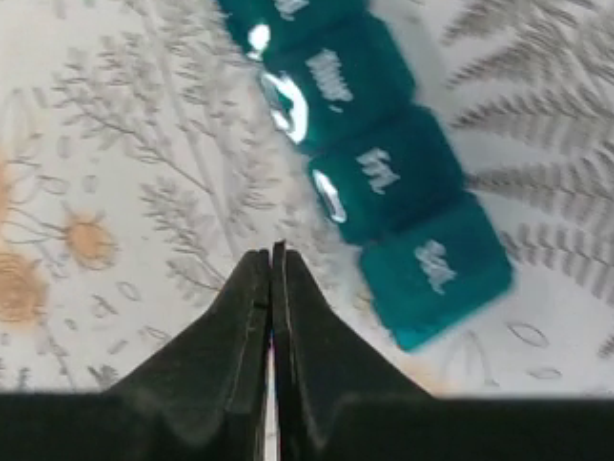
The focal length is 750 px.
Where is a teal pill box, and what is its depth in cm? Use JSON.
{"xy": [445, 267], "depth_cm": 20.0}
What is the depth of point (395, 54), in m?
0.21
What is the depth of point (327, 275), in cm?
24.1
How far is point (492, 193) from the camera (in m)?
0.22
